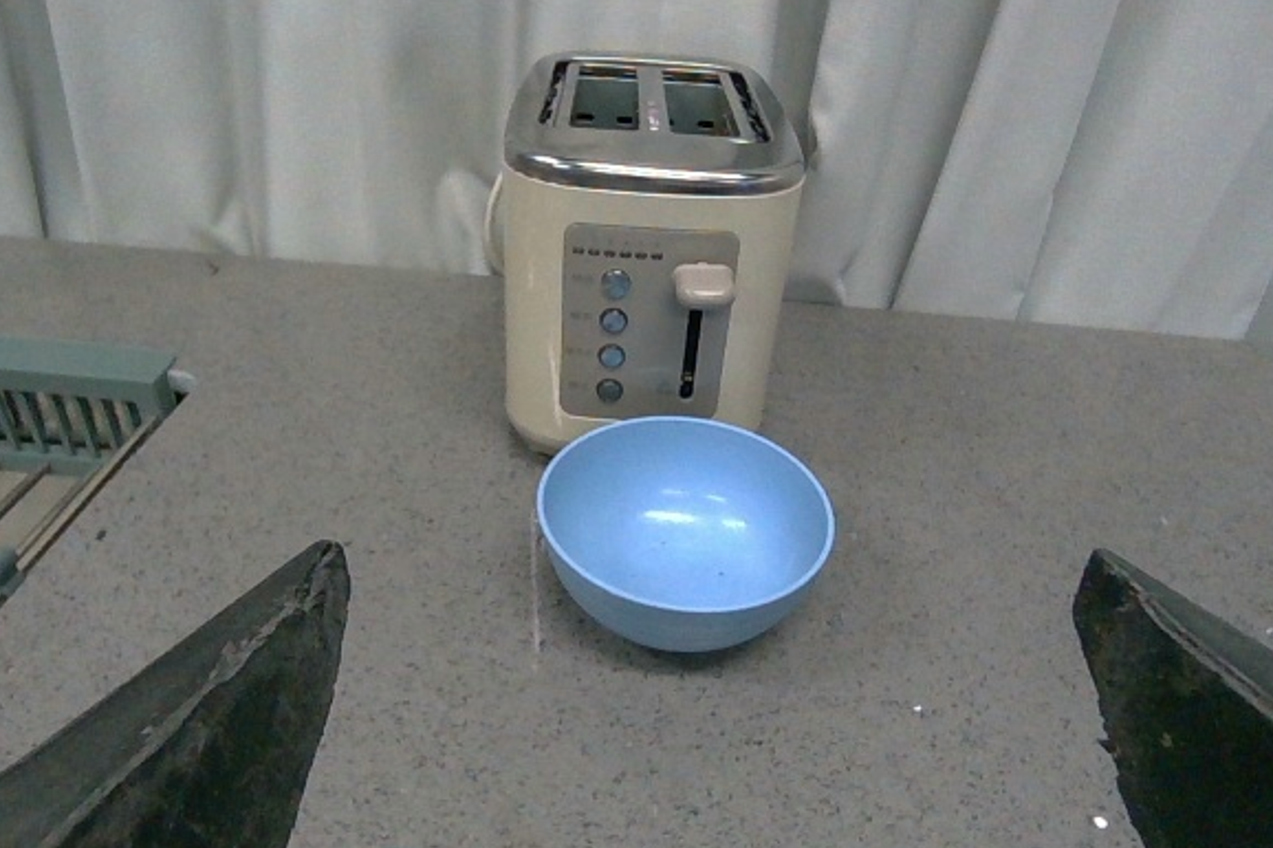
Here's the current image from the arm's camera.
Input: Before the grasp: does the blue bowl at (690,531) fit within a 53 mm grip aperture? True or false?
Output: false
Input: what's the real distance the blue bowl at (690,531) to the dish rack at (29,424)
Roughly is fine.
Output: 457 mm
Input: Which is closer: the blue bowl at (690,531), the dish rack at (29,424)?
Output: the blue bowl
